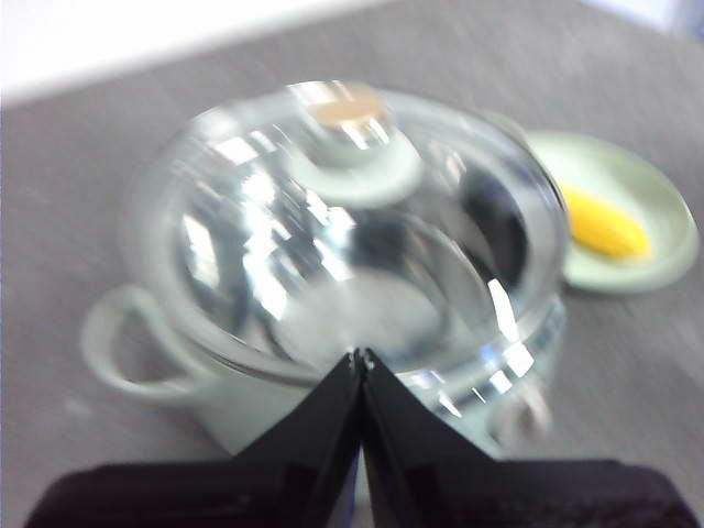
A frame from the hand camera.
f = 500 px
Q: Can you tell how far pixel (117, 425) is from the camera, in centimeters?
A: 34.5
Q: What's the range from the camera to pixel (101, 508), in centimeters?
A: 5.2
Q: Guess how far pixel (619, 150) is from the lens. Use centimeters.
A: 51.4
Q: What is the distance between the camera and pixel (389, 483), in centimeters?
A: 8.4
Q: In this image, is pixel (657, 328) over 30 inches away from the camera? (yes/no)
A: no
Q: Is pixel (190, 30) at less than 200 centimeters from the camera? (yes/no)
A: yes
